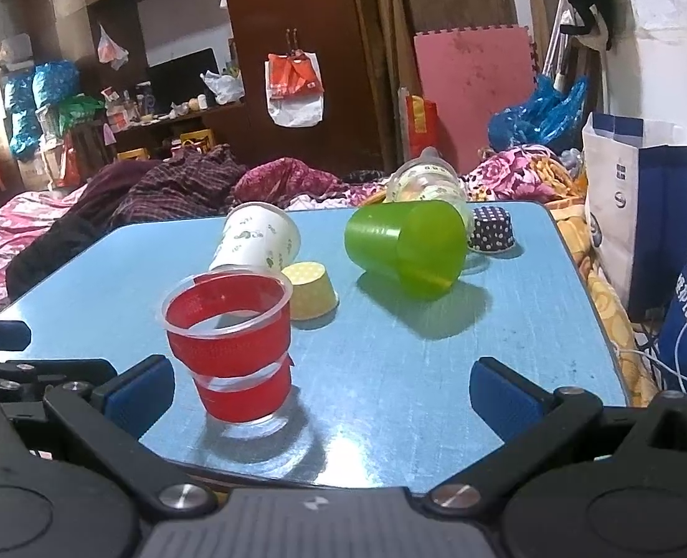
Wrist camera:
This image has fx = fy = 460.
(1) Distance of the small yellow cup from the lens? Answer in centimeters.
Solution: About 34.1 cm
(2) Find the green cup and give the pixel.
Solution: (405, 245)
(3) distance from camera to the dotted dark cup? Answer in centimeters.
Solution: About 39.2 cm
